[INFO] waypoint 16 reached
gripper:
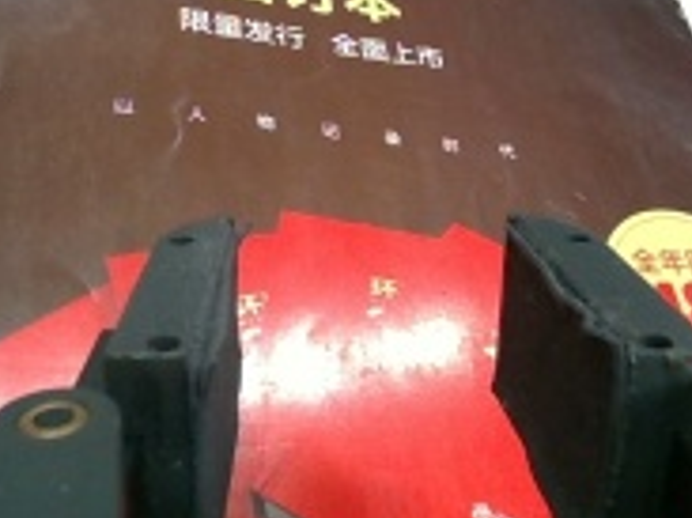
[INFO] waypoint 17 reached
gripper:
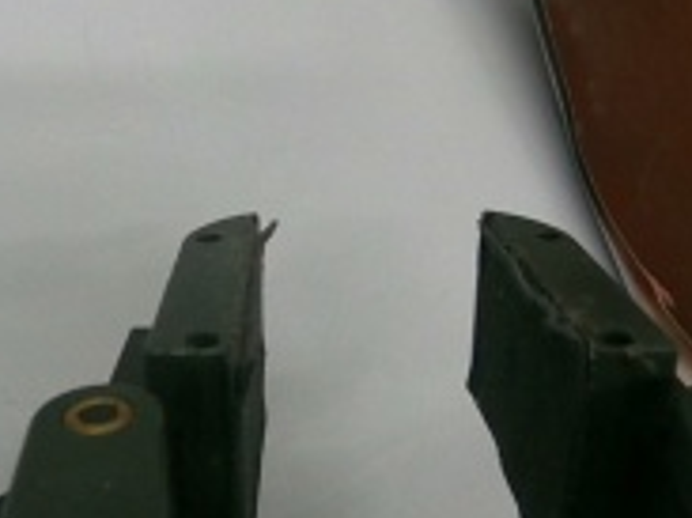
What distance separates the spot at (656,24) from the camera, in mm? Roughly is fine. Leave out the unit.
203
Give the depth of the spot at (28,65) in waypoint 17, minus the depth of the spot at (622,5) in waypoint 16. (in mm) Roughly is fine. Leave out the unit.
-57
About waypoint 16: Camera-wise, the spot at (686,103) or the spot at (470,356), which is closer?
spot at (470,356)
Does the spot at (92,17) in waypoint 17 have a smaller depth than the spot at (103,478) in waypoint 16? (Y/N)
N
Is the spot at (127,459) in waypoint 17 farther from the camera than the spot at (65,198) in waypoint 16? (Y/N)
N
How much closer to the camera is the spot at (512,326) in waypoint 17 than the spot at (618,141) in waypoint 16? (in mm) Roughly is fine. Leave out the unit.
90
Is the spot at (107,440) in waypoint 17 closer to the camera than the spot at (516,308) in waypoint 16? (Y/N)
Y
